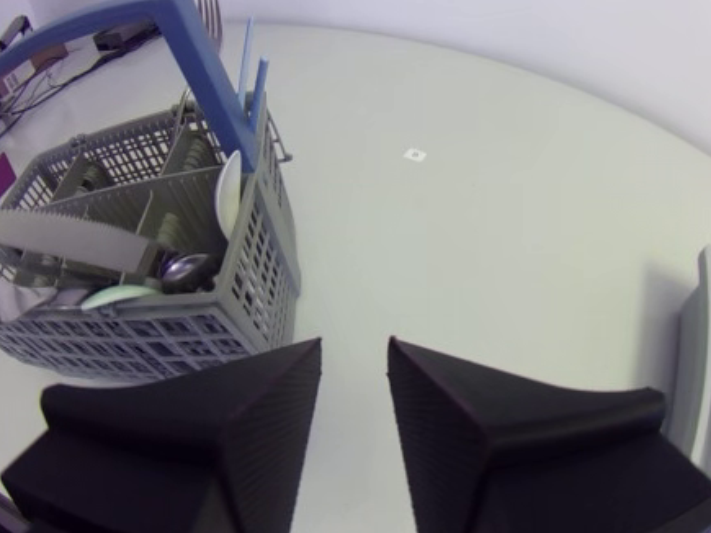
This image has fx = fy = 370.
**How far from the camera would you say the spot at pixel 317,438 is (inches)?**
Close to 8.1 inches.

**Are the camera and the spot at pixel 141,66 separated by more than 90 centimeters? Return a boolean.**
false

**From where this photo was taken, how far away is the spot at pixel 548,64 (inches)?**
The spot at pixel 548,64 sits about 16.6 inches away.

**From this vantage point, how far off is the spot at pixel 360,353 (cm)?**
I'd say 23.4 centimeters.

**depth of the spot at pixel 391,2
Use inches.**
About 18.8 inches from the camera.

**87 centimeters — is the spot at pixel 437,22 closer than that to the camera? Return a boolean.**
true

